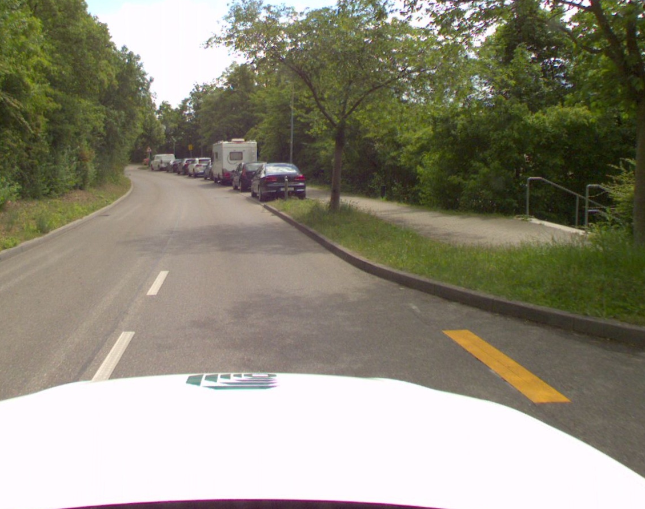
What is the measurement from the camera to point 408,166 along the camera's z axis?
22588 millimetres

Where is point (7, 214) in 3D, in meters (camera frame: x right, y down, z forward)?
(-7.78, -0.89, 12.53)

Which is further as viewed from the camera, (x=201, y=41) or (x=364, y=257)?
(x=201, y=41)

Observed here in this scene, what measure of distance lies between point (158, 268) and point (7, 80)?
7782 millimetres

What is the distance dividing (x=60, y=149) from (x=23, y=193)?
2.57 metres

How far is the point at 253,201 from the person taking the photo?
2174 cm

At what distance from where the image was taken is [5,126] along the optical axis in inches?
515

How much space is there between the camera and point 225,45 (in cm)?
1096

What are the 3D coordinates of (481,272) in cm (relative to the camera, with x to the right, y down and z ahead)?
(176, 16, 700)

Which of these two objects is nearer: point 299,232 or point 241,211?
point 299,232

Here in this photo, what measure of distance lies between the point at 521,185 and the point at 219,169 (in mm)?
23333

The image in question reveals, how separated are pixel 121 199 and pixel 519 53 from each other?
16328 mm

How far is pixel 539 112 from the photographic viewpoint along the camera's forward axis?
1438 cm

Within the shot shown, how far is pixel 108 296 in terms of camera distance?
655 cm

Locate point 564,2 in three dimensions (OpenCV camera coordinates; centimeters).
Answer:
(273, -289, 661)

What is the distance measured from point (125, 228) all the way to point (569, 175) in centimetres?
1219

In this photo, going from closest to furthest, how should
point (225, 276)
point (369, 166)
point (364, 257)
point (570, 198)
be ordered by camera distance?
point (225, 276) < point (364, 257) < point (570, 198) < point (369, 166)

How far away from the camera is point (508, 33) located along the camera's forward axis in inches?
650

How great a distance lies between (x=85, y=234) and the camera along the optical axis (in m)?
12.0

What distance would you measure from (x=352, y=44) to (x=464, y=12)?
206 inches

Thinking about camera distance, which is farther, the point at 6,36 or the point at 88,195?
the point at 88,195

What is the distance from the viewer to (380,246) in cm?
885

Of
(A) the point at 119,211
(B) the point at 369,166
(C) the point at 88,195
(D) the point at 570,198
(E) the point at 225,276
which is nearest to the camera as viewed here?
(E) the point at 225,276
